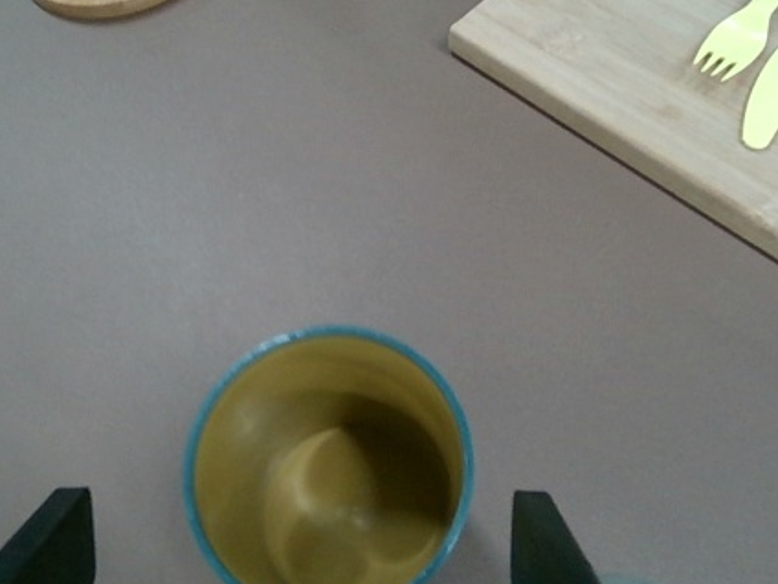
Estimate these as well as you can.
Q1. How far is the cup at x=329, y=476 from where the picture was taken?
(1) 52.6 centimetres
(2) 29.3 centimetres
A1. (2)

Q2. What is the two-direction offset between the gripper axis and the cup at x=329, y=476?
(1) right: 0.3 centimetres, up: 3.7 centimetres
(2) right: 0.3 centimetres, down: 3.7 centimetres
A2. (2)

